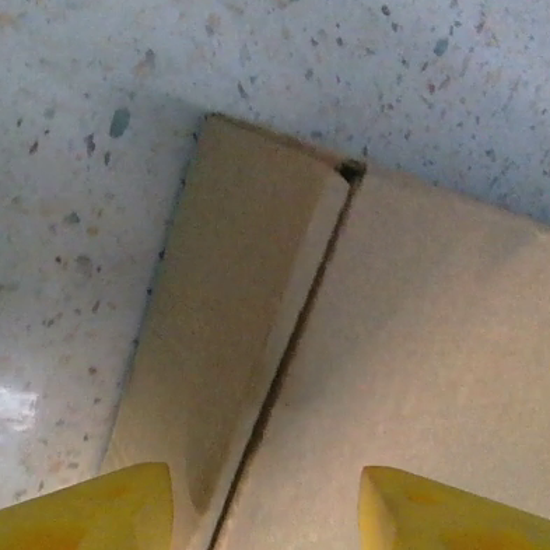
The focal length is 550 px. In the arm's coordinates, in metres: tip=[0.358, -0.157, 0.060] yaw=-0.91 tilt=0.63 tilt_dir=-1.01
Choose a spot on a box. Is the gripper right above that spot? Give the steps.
Box: pixel (351, 315)
Spot straight below the gripper: (246, 473)
Gap right in the picture ≈ 0.022 m
Gap up in the picture ≈ 0.026 m
Picture right, in the arm's axes = (cos(yaw), sin(yaw)) = (cos(-0.91), sin(-0.91)) = (0.614, -0.790)
Picture up, in the arm's axes = (-sin(yaw), cos(yaw)) = (0.790, 0.614)
Move = gap right × picture right + gap up × picture up = 0.022 × (0.614, -0.790) + 0.026 × (0.790, 0.614) = (0.034, -0.001) m
Target = tip + move = (0.358, -0.157) + (0.034, -0.001) = (0.392, -0.158) m
Distance to move = √(0.034² + (-0.001)²) = 0.034 m
Lined up (within 0.02 m)? 0.034 ≥ 0.02, so no
